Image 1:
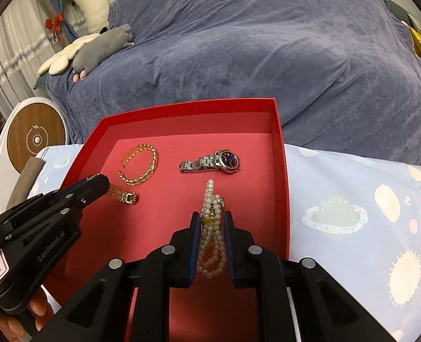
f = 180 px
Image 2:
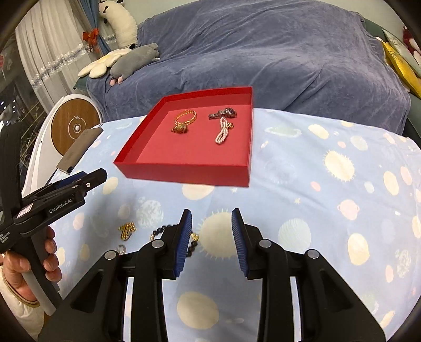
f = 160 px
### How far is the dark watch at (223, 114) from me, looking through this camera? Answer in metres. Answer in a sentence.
It's 0.342m away.

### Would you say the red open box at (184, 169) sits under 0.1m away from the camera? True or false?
False.

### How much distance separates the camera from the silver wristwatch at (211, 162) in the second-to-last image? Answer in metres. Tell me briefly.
Close to 0.173m.

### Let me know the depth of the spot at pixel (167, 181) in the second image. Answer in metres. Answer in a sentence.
The depth is 0.272m.

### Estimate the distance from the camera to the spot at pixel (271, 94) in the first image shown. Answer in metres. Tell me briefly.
Roughly 0.503m from the viewpoint.

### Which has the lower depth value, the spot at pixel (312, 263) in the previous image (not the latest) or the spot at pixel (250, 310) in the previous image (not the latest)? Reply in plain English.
The spot at pixel (312, 263) in the previous image (not the latest), it seems.

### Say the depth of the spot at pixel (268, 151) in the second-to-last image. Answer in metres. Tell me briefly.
0.183m from the camera.

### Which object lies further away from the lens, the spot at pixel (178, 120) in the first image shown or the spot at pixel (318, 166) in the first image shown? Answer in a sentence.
The more distant is the spot at pixel (178, 120) in the first image shown.

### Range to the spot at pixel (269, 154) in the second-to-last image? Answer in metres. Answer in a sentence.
I'd say 0.181m.

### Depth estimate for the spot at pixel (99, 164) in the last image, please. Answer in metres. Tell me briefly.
0.357m, roughly.

